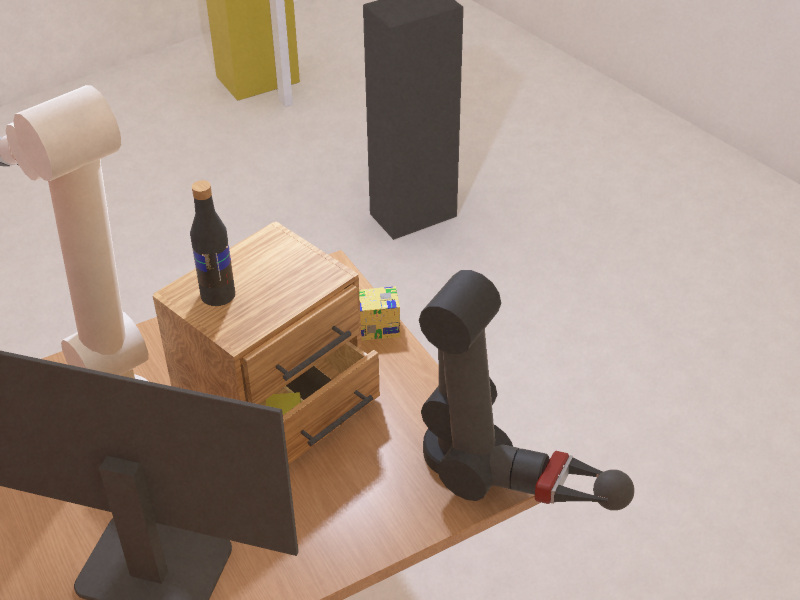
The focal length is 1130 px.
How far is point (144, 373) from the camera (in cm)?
218.2
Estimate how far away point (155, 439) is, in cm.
160.8
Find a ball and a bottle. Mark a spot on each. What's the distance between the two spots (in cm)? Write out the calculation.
Ball: at (614, 489), depth: about 182.4 cm
Bottle: at (211, 249), depth: about 184.5 cm
Difference across the image: about 75.9 cm
Depth difference = 184.5 - 182.4 = 2.1 cm
Distance = sqrt(difference across the image^2 + depth difference^2) = sqrt(75.9^2 + 2.1^2) = 75.9 cm
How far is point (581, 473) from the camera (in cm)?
190.7
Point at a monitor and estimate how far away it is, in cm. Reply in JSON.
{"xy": [147, 473], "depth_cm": 166.9}
